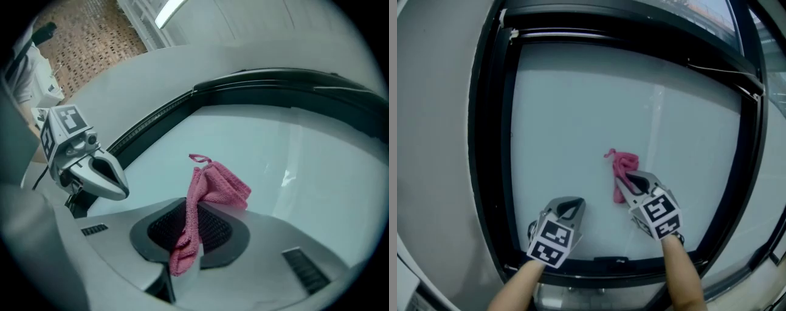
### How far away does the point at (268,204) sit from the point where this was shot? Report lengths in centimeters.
8.8

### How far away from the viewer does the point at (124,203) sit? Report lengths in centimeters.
18.9

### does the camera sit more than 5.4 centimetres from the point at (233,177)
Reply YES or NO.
YES.

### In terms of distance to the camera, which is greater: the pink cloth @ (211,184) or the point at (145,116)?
point at (145,116)

